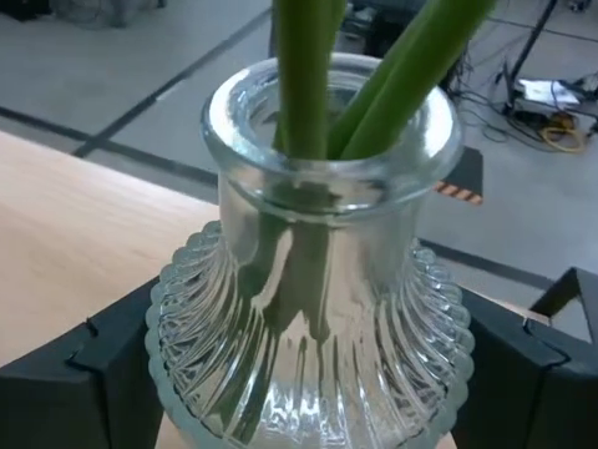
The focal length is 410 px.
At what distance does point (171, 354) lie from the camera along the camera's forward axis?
72 millimetres

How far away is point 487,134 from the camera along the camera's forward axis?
2400 millimetres

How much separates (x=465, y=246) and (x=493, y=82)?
1.619 meters

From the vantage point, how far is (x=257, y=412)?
0.225ft

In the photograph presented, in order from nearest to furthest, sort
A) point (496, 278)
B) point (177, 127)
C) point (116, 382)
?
point (116, 382) < point (496, 278) < point (177, 127)

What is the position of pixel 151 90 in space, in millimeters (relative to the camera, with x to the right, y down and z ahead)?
(-843, -763, 2228)

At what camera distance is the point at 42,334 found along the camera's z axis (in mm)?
153

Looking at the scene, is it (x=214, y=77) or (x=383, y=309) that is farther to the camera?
(x=214, y=77)

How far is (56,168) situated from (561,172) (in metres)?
2.513

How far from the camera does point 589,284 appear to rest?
182mm

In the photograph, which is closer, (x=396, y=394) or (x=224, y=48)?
(x=396, y=394)

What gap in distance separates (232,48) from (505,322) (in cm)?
306.6

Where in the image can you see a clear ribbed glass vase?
[308,311]

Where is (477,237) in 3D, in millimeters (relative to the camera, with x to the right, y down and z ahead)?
(745, 54, 1758)

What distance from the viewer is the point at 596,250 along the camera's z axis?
5.966ft

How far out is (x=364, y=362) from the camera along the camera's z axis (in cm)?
7.2

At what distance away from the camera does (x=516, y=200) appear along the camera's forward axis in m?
1.986

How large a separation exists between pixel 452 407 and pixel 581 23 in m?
4.216
